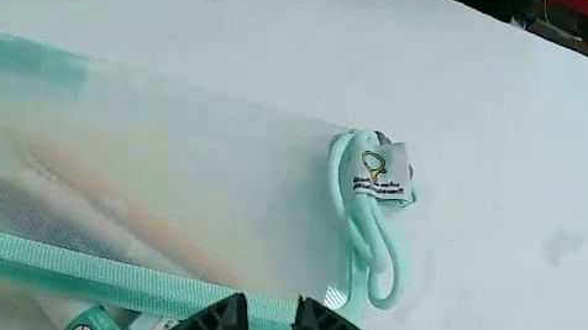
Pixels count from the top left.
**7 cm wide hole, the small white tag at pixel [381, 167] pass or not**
Yes.

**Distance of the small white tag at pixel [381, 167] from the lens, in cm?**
27.1 cm.

